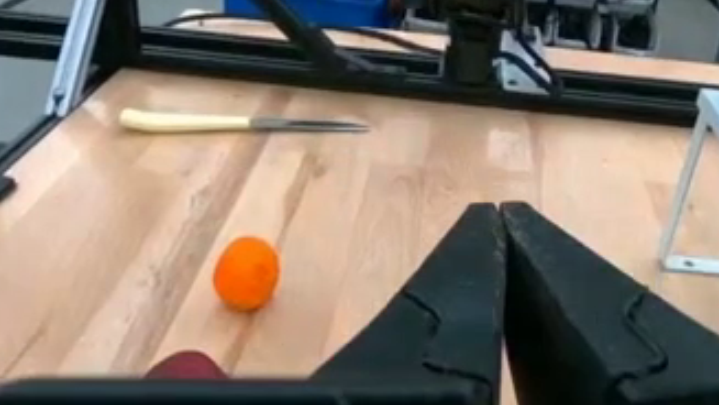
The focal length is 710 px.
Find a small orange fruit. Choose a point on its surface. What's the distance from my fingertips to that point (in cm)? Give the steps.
Where the fingertips would meet: at (494, 229), depth ≈ 10.9 cm
Small orange fruit: at (249, 263), depth ≈ 42.7 cm
Ahead = object depth - fingertip depth = 42.7 - 10.9 = 31.8 cm
Right of the fingertips ≈ -11.7 cm
Down from the fingertips ≈ 7.4 cm
Straight-line distance = sqrt(ahead^2 + right^2 + down^2) = sqrt(31.8^2 + (-11.7)^2 + 7.4^2) = 34.7 cm
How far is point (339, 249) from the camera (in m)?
0.50
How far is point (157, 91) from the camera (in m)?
0.69
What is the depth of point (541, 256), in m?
0.08
